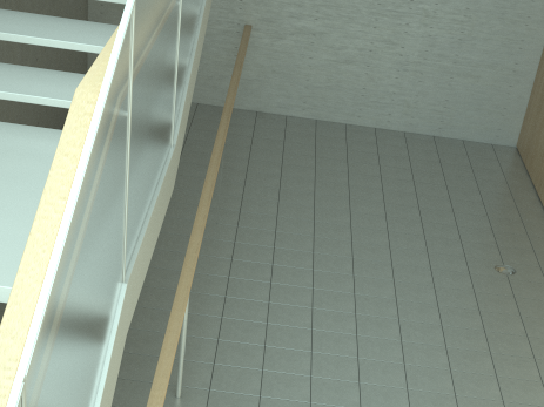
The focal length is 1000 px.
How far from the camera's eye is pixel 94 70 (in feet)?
12.2

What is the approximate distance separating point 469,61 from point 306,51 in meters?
1.70

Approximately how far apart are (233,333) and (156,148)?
2599 mm

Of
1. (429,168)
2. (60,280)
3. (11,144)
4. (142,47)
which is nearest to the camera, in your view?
(60,280)

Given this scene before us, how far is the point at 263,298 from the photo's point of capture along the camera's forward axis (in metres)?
7.49

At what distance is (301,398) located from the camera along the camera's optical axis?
6.29 m

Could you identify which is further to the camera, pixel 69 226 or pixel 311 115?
pixel 311 115

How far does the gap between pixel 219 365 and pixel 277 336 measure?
0.62 m

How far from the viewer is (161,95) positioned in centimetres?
460

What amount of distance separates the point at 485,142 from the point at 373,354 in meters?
5.17

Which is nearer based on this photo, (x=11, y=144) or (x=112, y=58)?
(x=112, y=58)

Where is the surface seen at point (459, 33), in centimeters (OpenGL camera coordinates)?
(193, 166, -1114)

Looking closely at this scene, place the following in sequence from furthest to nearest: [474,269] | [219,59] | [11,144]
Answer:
[219,59] → [474,269] → [11,144]

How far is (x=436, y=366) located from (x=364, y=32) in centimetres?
512

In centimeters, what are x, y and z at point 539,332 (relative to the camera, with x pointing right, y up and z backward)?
(201, -95, -755)

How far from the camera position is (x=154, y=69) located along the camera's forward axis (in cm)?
425

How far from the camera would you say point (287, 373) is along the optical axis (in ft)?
21.5

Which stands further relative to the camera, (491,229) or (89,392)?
(491,229)

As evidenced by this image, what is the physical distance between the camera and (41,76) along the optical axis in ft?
19.0

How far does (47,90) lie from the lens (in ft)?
18.3

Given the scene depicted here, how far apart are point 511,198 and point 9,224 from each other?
6.65 metres

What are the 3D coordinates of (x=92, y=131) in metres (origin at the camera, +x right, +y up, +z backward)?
(-0.50, 0.19, -2.93)

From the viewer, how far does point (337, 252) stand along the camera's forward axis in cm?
841
